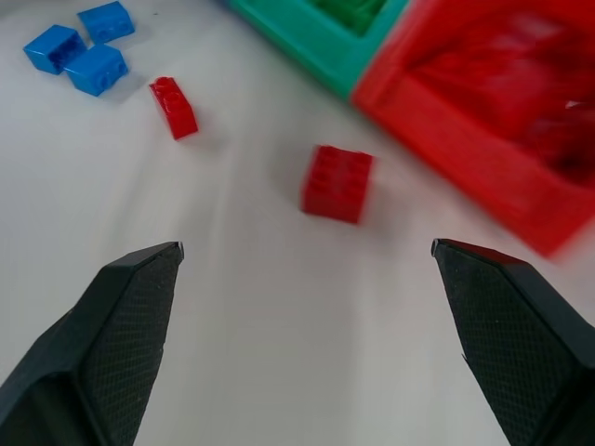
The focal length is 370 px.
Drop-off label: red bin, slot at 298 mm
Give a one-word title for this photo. Sorting
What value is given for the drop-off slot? The drop-off slot is at 298 mm.
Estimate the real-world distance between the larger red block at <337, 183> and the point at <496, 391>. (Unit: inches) 4.9in.
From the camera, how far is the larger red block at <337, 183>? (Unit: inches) 7.3in.
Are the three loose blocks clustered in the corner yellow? No, they're blue.
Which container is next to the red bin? A green bin is next to the red bin.
